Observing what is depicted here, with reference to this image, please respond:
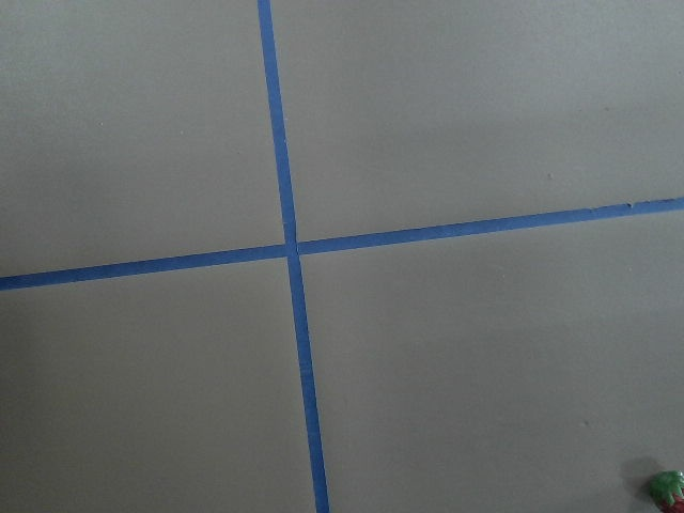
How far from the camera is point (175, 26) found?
1.265ft

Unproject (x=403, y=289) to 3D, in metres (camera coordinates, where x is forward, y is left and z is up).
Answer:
(0.379, -0.046, -0.023)

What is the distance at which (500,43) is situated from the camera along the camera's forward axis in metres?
0.392

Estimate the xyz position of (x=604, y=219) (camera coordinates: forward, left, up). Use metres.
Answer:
(0.387, -0.204, 0.031)

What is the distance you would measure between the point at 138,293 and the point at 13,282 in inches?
3.69

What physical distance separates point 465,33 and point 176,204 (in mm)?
262

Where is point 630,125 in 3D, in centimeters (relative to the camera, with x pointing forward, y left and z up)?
(39.2, -22.7, 10.6)

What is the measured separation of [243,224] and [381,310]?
0.405ft

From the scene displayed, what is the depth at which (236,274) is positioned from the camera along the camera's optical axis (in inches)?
14.82

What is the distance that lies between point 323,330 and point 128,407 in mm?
155

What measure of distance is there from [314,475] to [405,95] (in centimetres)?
29.7

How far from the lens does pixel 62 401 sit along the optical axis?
368mm

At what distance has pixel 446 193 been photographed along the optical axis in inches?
15.13

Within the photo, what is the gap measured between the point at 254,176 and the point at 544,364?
10.39 inches

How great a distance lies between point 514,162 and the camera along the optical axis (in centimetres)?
38.7

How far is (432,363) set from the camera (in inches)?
14.85

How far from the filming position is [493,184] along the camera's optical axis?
0.386 m

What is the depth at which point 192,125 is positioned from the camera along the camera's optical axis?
1.252 ft
